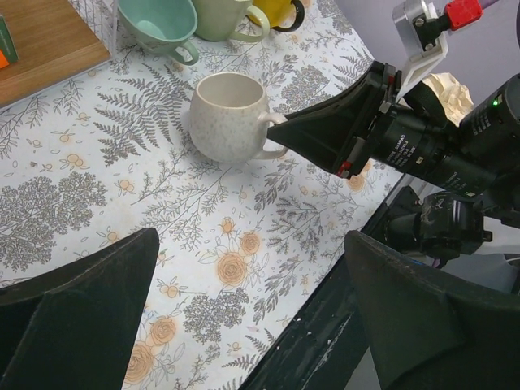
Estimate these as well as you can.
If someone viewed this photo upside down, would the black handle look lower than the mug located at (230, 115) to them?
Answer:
Yes
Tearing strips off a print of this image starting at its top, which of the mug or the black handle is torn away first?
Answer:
The black handle
